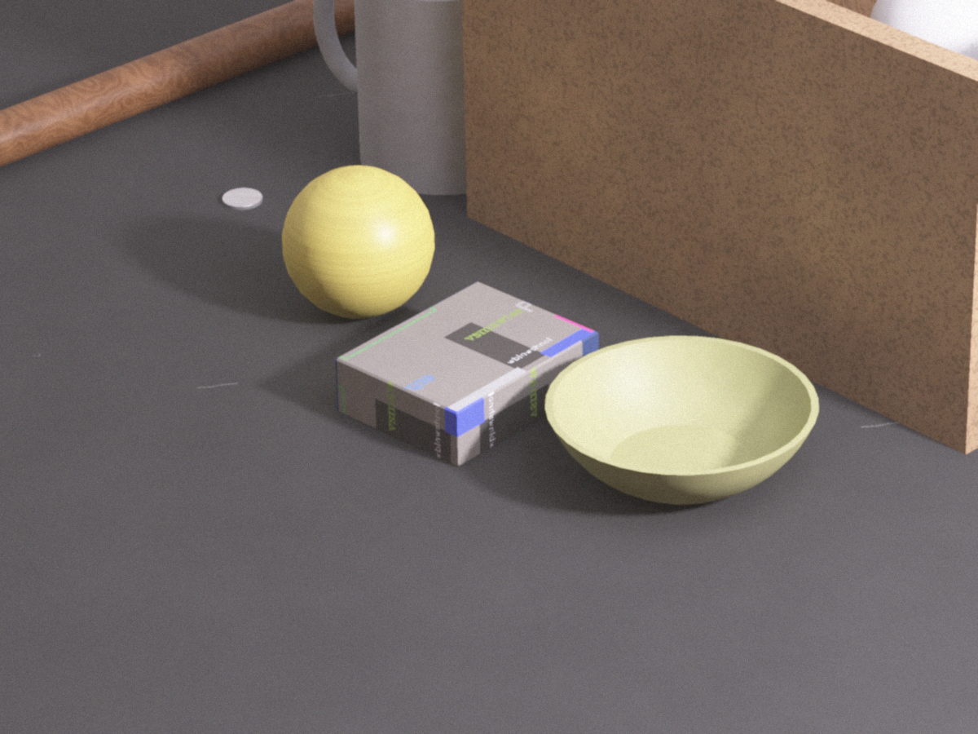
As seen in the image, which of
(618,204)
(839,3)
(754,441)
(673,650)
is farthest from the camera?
(839,3)

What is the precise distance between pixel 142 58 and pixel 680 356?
38.8cm

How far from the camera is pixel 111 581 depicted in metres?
1.581

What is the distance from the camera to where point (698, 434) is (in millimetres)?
1662

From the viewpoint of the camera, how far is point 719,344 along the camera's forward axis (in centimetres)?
167.2

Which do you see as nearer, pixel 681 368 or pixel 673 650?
pixel 673 650

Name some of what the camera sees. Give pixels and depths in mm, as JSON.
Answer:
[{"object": "box", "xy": [460, 372], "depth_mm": 1665}, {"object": "bowl", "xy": [681, 416], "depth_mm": 1670}]

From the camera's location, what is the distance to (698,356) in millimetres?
1675

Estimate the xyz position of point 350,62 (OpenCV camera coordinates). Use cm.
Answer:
(-6.7, -14.6, 191.4)

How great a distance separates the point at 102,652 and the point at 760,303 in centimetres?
34.6

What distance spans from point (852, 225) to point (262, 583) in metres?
0.289

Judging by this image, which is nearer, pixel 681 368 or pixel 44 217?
pixel 681 368

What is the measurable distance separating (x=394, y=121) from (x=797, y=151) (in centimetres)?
25.7

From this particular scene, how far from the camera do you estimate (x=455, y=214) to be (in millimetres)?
1844

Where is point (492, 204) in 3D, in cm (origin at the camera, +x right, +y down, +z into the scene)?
(0.2, -7.4, 182.4)

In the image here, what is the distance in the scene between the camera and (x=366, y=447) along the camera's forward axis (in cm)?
166.5

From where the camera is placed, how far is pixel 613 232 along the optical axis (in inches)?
69.61

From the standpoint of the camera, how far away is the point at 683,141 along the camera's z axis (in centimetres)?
171.1
